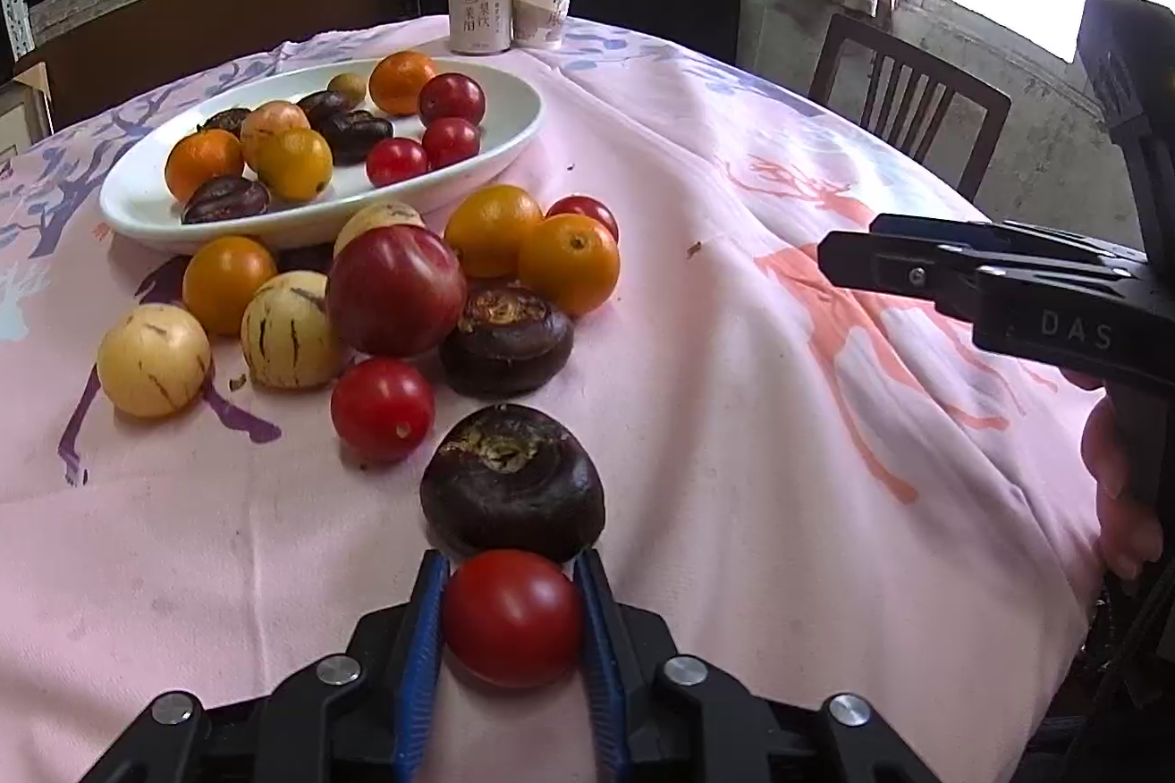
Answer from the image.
Would turning the camera to the left make the plate at x=137, y=204 drift toward the edge of the frame?
no
To find the small red tomato at x=380, y=406 in a copy of this photo rotated 180 degrees, should you look on the left or right?
right
In a 1x2 grid whose cells are indexed by decreasing x, which cell contains the plate at x=137, y=204, column 0 or column 1?
column 1
